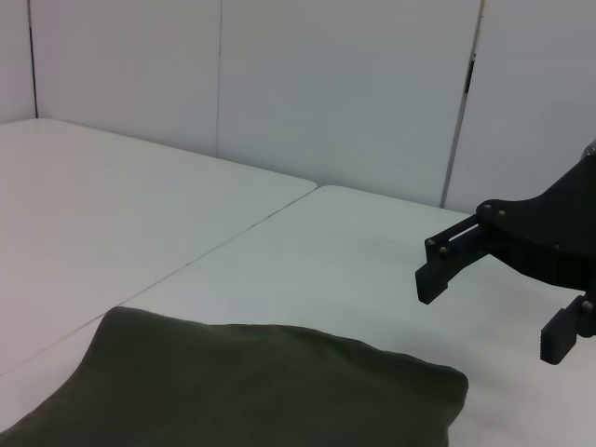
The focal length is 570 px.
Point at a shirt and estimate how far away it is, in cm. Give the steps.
Pixel: (233, 391)
Edge pixels: (70, 377), (465, 377)
Apparent size = 465 - 70 = 395 px
Physical size ≈ 26.9 cm
Depth = focal length × physical size / apparent size = 570 × 26.9 / 395 = 38.8 cm
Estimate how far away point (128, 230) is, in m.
0.620
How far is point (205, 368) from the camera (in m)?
0.406
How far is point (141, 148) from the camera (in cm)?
93.0
